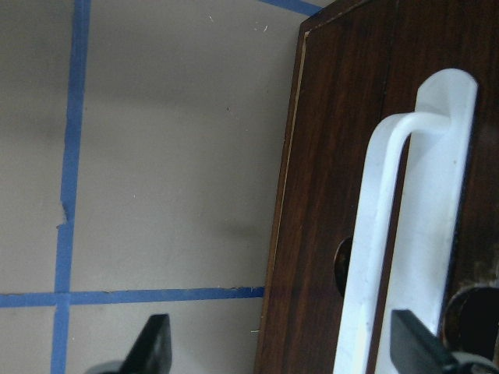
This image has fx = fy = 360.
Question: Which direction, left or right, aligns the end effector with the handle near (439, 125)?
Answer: Confirmed: right.

